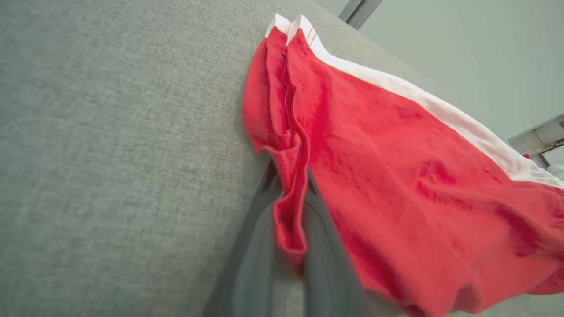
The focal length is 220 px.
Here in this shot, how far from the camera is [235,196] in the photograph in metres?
0.093

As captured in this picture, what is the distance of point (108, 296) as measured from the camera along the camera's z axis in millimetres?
62

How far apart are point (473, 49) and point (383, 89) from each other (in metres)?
0.804

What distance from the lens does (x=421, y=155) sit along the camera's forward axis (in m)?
0.140

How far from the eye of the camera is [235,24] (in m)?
0.150

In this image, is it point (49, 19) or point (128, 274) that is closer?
point (128, 274)

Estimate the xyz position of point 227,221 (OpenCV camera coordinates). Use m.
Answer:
(-0.022, 0.028, 0.087)

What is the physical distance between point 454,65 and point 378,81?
2.645ft

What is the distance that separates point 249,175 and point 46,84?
0.285 feet

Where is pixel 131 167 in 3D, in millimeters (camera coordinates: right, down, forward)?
(-56, 6, 80)

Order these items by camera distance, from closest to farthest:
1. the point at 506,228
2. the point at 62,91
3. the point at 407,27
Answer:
1. the point at 62,91
2. the point at 506,228
3. the point at 407,27

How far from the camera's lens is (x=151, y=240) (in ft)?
0.241

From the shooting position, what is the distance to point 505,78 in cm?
75.3

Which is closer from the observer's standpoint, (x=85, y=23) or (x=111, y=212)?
(x=111, y=212)

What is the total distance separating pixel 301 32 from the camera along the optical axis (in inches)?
5.76

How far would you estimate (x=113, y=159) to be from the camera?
0.078 meters

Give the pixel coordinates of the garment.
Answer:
(396, 176)

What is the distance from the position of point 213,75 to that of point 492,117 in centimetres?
125.6
